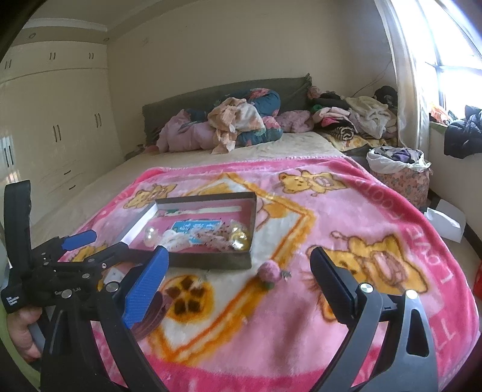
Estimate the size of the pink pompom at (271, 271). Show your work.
Actual span: about 3.2 cm
Opposite edges: (259, 278), (279, 267)
Apparent span = sqrt((279 - 259)^2 + (278 - 267)^2) = 23 px
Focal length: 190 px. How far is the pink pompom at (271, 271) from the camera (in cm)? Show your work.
Depth = focal length * actual span / apparent span = 190 * 3.2 / 23 = 26.4 cm
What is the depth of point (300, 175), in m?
0.617
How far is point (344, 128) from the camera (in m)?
1.317
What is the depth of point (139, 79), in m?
2.030
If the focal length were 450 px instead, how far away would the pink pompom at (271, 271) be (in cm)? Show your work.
Depth = focal length * actual span / apparent span = 450 * 3.2 / 23 = 62.6 cm
